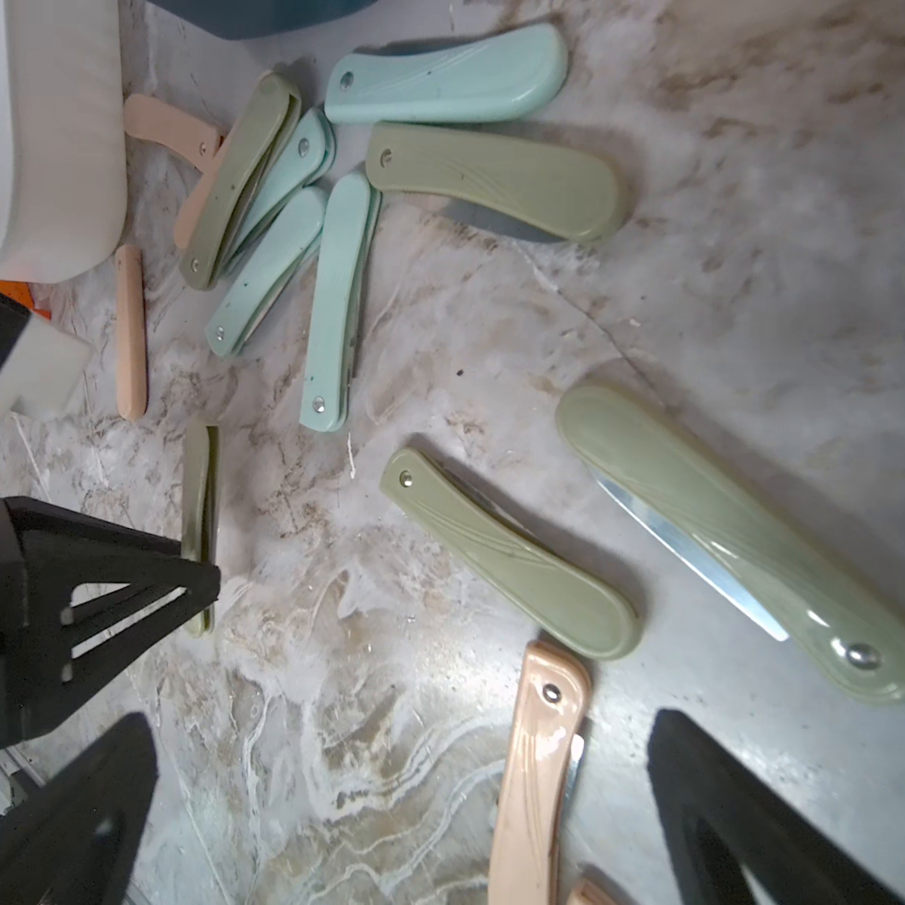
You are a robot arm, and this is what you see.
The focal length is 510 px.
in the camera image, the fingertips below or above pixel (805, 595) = below
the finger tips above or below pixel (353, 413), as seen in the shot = below
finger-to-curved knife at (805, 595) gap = 97 mm
